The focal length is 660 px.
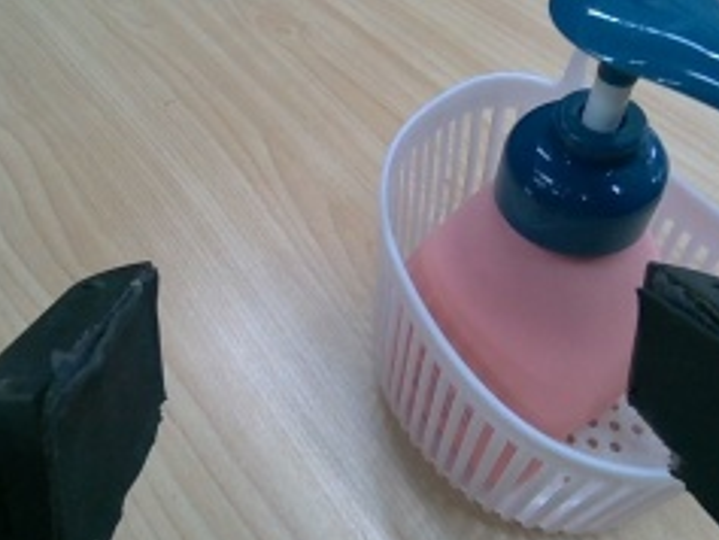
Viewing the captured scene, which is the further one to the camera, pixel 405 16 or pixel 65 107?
pixel 405 16

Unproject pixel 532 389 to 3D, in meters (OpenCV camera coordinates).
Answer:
(0.045, 0.031, 0.174)

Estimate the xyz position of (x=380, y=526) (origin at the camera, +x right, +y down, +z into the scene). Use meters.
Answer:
(0.007, 0.089, 0.230)

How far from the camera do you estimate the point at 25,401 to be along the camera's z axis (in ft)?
0.201

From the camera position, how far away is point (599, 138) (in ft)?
0.475

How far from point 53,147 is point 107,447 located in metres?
0.316

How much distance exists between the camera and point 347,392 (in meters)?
0.261

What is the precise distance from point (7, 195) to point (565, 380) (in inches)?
11.22

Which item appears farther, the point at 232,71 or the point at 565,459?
the point at 232,71

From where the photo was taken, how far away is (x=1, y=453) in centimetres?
6.3

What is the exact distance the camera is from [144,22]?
1.358ft

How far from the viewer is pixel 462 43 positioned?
39.7 centimetres

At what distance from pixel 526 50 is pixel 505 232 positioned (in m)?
0.266

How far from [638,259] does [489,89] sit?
0.092 meters

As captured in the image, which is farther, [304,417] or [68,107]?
[68,107]

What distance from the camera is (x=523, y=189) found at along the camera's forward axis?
0.154 m

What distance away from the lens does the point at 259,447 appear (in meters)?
0.248
